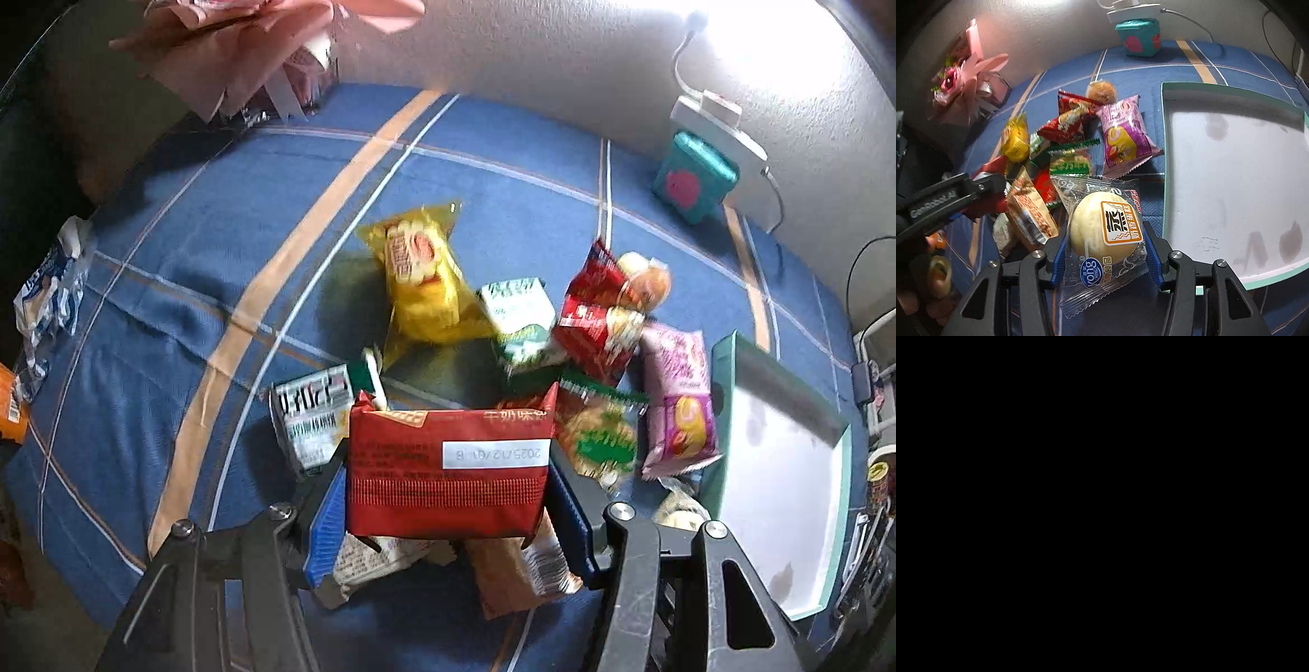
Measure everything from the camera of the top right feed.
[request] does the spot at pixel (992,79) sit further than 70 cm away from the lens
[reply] No
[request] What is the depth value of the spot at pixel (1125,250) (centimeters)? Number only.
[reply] 10.4
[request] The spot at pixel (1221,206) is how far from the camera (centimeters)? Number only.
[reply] 12.5
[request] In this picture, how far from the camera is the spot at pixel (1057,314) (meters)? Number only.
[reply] 0.134
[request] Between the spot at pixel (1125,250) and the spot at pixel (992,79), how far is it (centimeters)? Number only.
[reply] 58.8
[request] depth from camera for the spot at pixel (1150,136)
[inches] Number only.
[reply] 7.1
